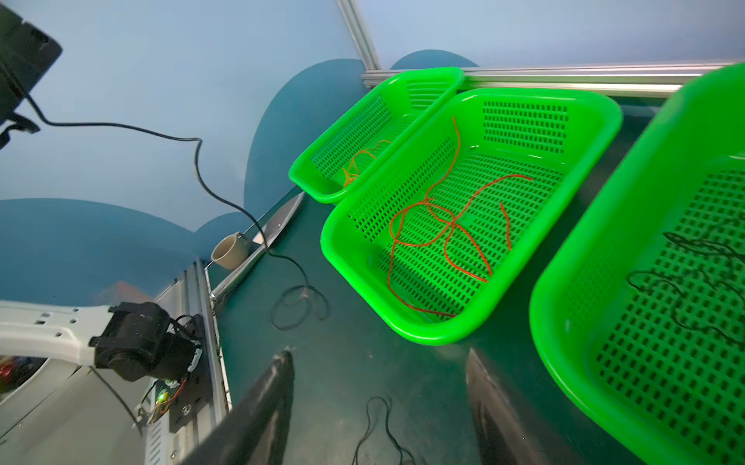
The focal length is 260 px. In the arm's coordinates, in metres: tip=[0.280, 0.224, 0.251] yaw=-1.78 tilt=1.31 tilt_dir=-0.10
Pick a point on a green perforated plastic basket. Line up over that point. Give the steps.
Green perforated plastic basket: at (541, 134)
Going straight down, the gripper lands at: (474, 460)
Offset right in the picture ≈ 0.206 m
Offset up in the picture ≈ 0.346 m
Picture right, in the arm's axes = (cos(yaw), sin(yaw)) = (cos(-1.78), sin(-1.78)) = (-0.208, -0.978)
Picture up, in the arm's axes = (-sin(yaw), cos(yaw)) = (0.978, -0.208)
Move = offset right × picture right + offset up × picture up = 0.206 × (-0.208, -0.978) + 0.346 × (0.978, -0.208) = (0.296, -0.273) m
Target = tip + move = (0.280, 0.224) + (0.296, -0.273) = (0.576, -0.049) m
Length of the move = √(0.296² + (-0.273)²) = 0.403 m
Already lined up (within 0.02 m)? 0.403 ≥ 0.02, so no
